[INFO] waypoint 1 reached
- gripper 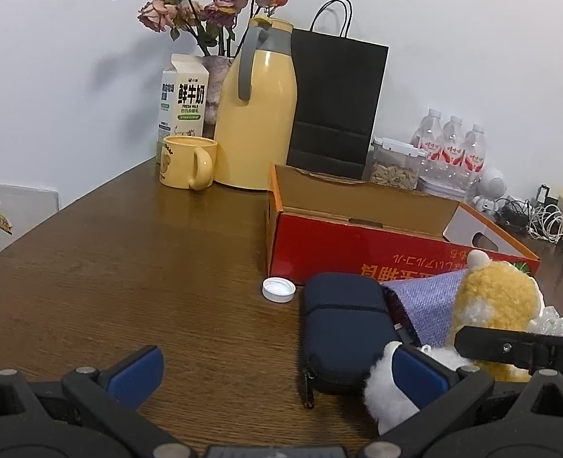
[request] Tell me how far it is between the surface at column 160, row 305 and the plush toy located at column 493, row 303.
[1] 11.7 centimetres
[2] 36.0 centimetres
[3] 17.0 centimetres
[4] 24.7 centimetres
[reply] 4
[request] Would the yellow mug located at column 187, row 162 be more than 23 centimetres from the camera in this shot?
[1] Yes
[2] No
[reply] 1
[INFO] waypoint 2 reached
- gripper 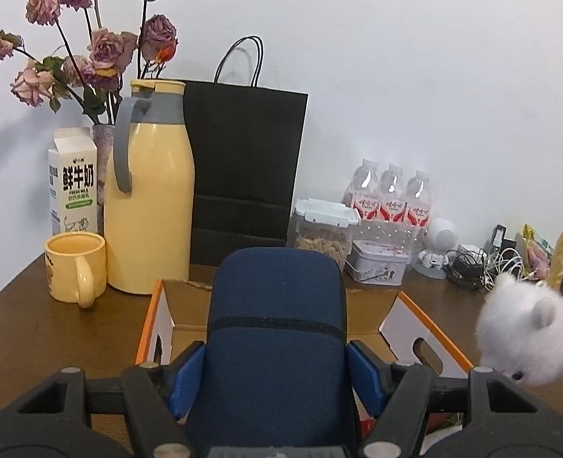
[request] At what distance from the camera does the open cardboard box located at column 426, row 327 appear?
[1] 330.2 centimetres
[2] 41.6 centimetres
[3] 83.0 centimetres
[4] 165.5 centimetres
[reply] 2
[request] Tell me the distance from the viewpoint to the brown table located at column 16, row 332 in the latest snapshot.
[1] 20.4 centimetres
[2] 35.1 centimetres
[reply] 2
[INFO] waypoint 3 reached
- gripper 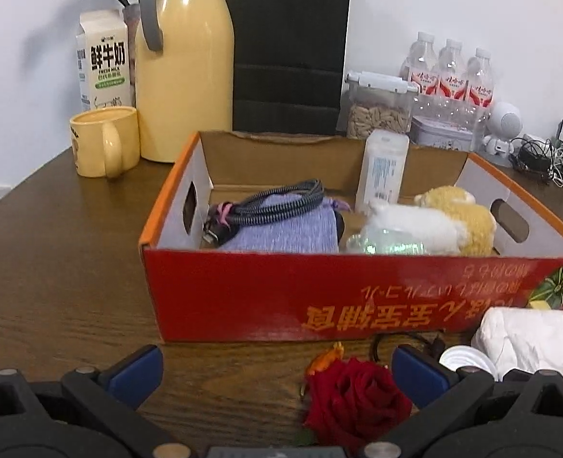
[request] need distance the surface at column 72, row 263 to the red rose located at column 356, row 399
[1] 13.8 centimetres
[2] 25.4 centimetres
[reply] 2
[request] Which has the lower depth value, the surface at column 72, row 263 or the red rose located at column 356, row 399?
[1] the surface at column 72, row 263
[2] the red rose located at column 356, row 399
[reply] 2
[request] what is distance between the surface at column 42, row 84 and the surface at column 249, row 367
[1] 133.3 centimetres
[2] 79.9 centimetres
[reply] 2
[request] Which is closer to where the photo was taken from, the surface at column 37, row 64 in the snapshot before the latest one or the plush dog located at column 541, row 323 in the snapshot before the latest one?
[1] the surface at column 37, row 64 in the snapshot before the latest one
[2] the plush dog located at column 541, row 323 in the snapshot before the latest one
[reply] 2
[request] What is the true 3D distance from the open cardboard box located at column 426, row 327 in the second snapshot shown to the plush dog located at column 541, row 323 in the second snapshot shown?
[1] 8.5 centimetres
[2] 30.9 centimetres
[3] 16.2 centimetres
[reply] 2
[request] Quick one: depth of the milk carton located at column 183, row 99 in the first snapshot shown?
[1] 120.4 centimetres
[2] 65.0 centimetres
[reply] 2
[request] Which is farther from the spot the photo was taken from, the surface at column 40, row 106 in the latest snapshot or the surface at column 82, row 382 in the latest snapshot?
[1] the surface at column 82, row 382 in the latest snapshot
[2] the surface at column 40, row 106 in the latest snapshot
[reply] 2
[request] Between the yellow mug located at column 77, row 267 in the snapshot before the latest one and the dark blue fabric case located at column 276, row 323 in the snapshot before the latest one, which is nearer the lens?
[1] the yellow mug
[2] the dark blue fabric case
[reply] 2
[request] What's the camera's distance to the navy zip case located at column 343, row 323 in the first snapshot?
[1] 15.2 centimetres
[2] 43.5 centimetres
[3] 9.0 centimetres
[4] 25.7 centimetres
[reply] 4
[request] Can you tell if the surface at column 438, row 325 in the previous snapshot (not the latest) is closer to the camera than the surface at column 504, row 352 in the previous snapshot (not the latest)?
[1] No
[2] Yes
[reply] 1
